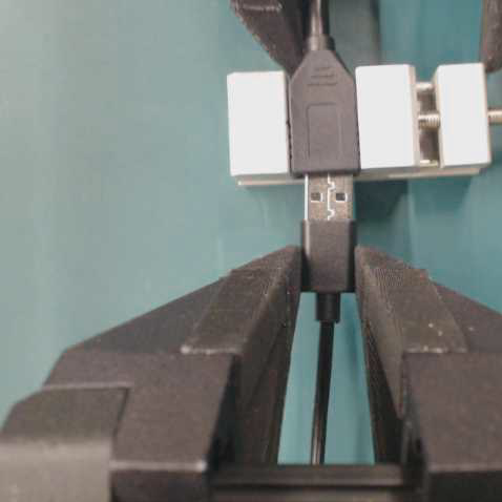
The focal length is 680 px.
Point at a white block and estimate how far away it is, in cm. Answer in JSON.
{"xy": [257, 93], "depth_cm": 15.5}
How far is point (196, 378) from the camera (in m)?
0.080
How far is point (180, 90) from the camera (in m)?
0.188
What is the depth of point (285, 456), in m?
0.186
